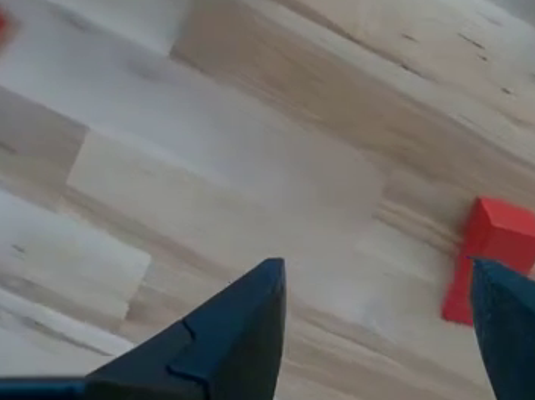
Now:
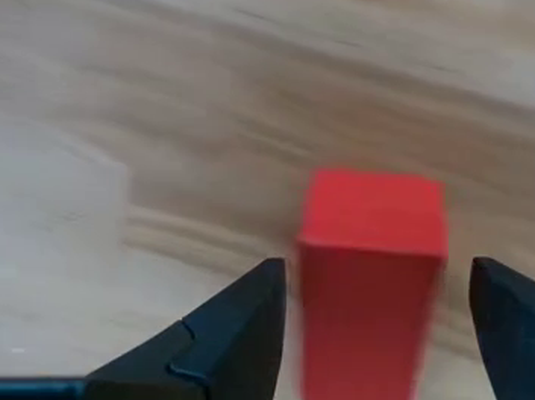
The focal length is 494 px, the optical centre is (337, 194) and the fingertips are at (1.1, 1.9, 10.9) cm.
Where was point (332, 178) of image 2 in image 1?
[493, 201]
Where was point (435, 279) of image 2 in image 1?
out of view
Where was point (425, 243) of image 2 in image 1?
out of view
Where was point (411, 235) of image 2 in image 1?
[529, 229]
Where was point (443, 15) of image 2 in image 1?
out of view
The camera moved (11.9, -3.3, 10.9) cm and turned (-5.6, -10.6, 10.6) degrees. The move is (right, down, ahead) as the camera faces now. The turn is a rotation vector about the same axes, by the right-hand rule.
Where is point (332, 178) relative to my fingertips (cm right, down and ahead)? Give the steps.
In image 1: (493, 201)
Lens distortion: small
Without the rotation = (493, 201) rotated by (5.6, 10.6, -10.6) degrees = (596, 111)
Shift in x = 596 - 332 = 264 px
Pixels from centre = 596 - 337 = 259 px
Depth = (focal length * move right - pixels from centre * move ahead) / shift = (494 * 11.9 - 259 * 10.9) / 264 = (5878.6 - 2823.1) / 264 = 3055.5 / 264 = 11.6 cm
Right of the camera = (x - centre x) * depth / focal length = (332 - 337) * 11.6 / 494 = -0.1 cm
Down from the camera = (y - centre y) * depth / focal length = (178 - 194) * 11.6 / 494 = -0.4 cm
From the fingertips = (right, down, depth) - fingertips = (-0.1, -0.4, 11.6) - (1.1, 1.9, 10.9) = (-1.2, -2.3, 0.7) cm
Would closing now pinch that exact spot? no
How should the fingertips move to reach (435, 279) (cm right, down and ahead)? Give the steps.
In image 1: out of view, so can't triangulate
Estimated depth: about 10.3 cm
Right of the camera = (x - centre x) * depth / focal length = (435 - 337) * 10.3 / 494 = 2.0 cm
Down from the camera = (y - centre y) * depth / focal length = (279 - 194) * 10.3 / 494 = 1.8 cm
From the fingertips = (right, down, depth) - fingertips = (2.0, 1.8, 10.3) - (1.1, 1.9, 10.9) = (0.9, -0.1, -0.6) cm
Would closing now pinch that exact spot? yes
